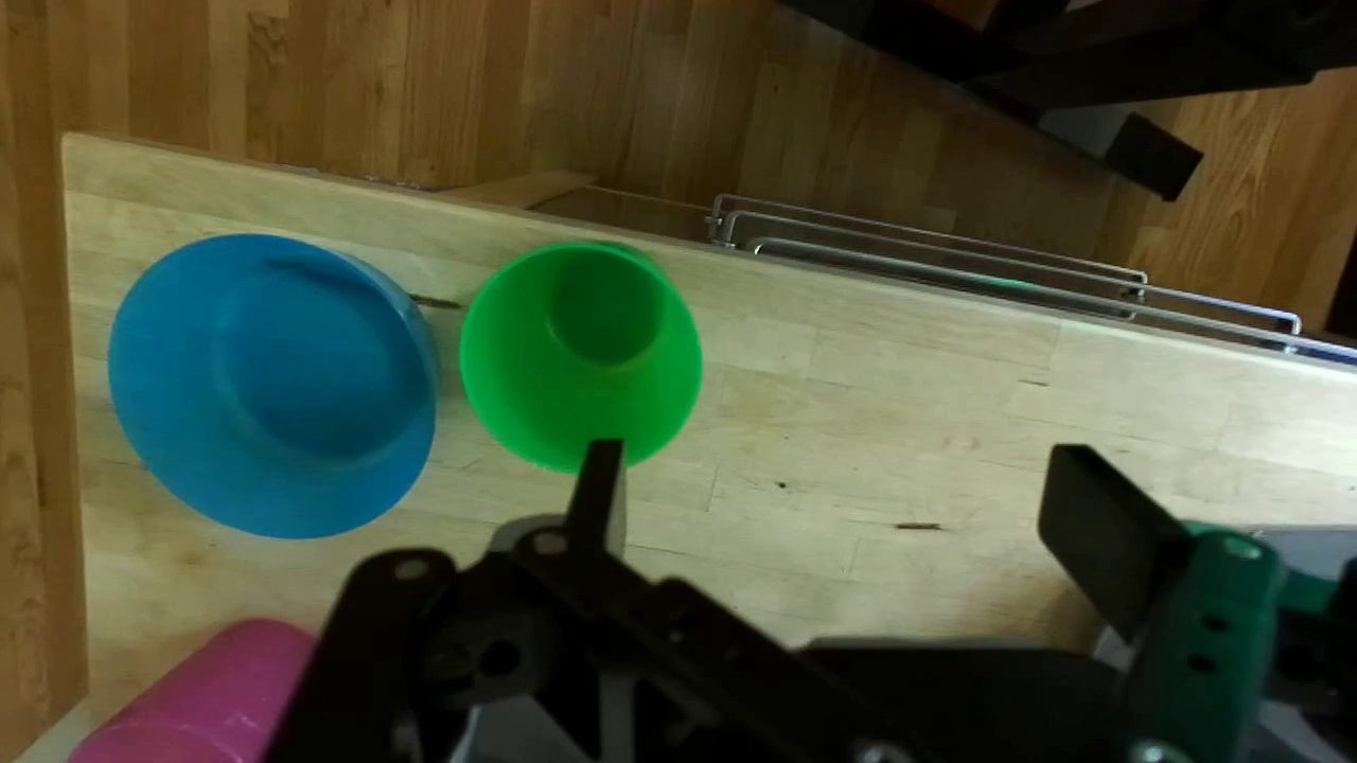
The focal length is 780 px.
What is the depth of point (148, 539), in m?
0.355
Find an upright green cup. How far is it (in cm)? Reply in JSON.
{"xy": [579, 349], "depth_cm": 32.8}
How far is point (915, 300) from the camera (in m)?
0.324
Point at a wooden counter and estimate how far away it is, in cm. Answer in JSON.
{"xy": [901, 359], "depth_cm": 33.2}
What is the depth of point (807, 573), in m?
0.363
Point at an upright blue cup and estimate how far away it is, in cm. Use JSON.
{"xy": [270, 388], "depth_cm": 33.3}
